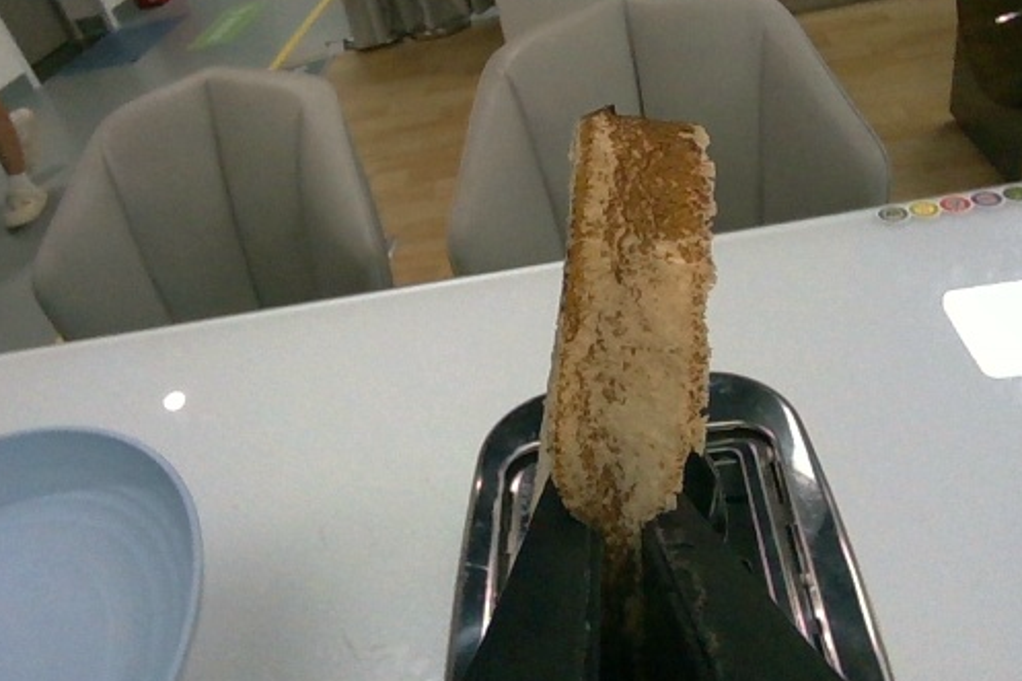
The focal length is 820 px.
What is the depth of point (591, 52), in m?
0.936
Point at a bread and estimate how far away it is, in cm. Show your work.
Position in the image: (628, 383)
Edges: (558, 334), (707, 350)
Size in pixels = √((707 - 558)² + (350 - 334)²) = 150 px
Actual size ≈ 1.7 cm
Depth = focal length × actual size / size in pixels = 820 × 1.7 / 150 = 9.3 cm
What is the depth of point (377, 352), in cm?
76.5
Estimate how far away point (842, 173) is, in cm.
85.6
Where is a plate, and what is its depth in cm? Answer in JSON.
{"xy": [23, 568], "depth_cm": 30.0}
